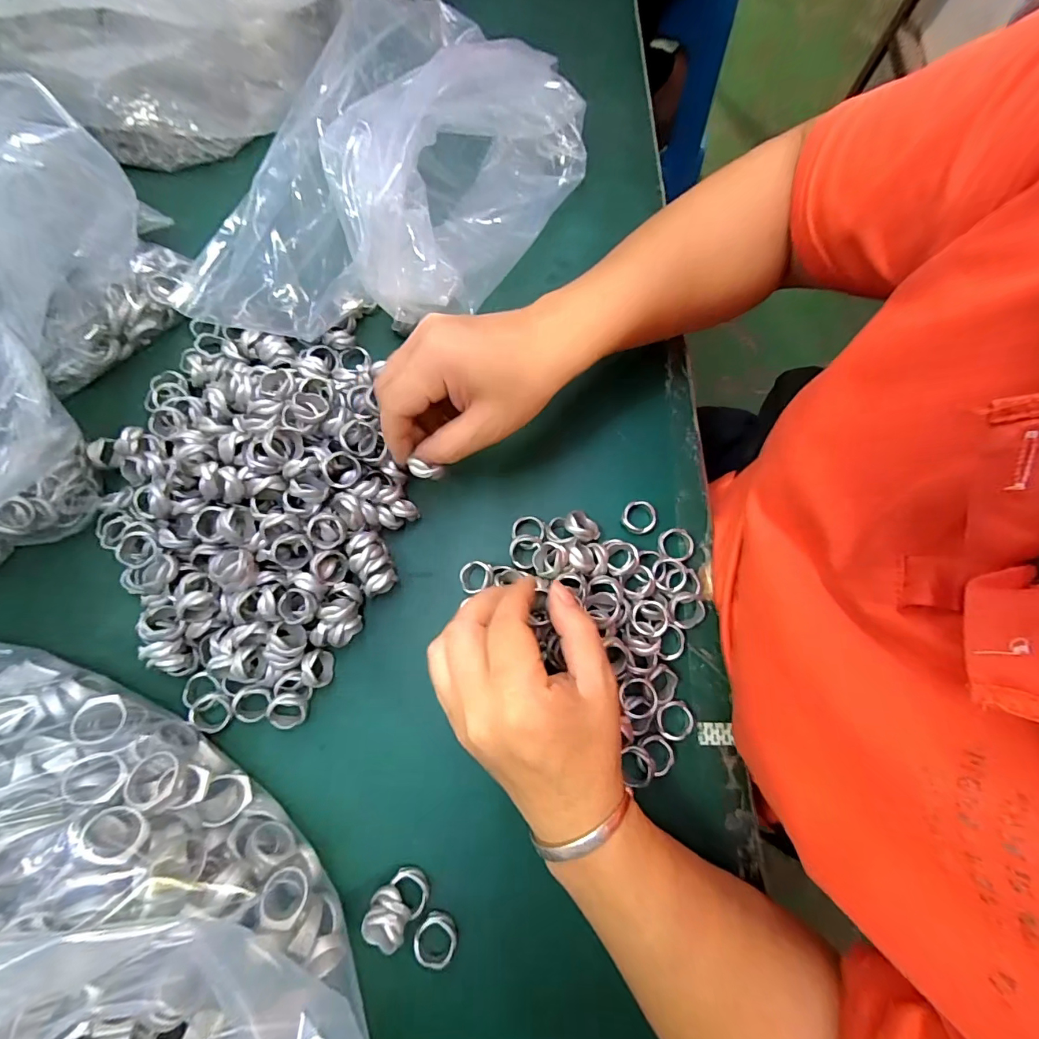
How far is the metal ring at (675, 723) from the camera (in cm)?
27.7
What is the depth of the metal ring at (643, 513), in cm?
31.2
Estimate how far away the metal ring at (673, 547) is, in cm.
30.4
